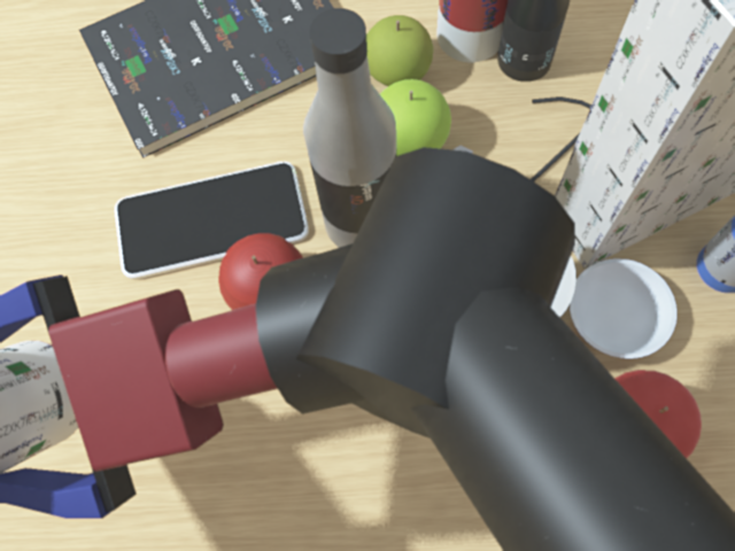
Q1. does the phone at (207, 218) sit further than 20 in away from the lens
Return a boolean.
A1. true

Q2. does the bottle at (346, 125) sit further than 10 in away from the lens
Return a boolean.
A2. true

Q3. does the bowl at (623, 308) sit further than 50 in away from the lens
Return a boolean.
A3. false

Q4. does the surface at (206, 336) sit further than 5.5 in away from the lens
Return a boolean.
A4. true

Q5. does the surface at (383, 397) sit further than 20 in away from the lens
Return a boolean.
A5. false

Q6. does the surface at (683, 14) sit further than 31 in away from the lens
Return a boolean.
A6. false

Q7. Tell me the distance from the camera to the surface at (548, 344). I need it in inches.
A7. approx. 10.4 in

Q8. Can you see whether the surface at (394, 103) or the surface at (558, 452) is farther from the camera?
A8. the surface at (394, 103)

